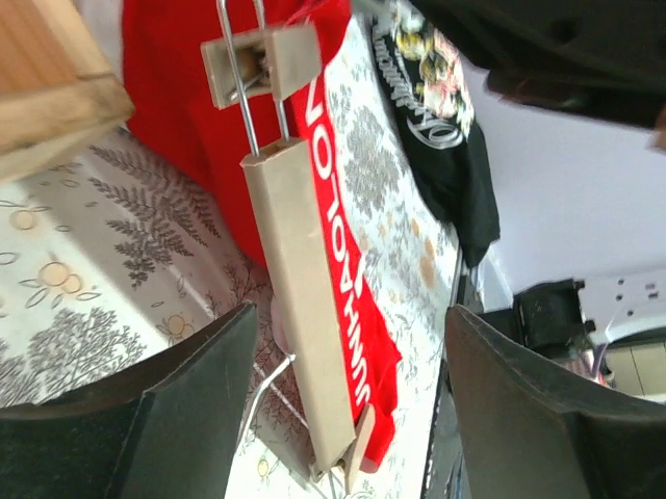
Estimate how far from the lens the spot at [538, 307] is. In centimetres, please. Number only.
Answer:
48.8
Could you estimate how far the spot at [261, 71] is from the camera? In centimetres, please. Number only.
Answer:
15.0
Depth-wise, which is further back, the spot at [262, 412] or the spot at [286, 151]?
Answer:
spot at [262, 412]
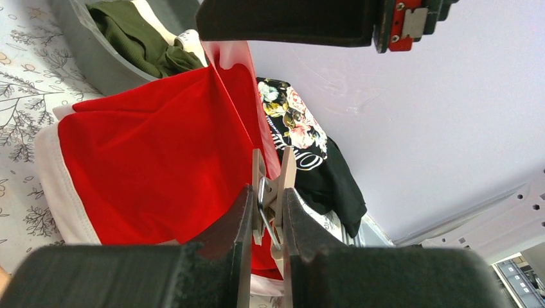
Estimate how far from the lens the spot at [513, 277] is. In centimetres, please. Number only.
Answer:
310.3
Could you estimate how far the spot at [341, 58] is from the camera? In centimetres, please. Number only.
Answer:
59.2
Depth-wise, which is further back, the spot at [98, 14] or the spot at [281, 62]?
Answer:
spot at [281, 62]
